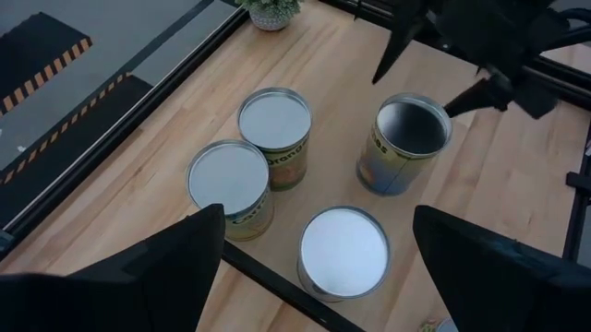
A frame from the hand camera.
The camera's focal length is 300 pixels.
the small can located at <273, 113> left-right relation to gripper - Left
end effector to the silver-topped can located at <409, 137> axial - 6.6 inches
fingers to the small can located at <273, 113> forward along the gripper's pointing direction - 7.1 inches
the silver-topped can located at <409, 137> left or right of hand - Right
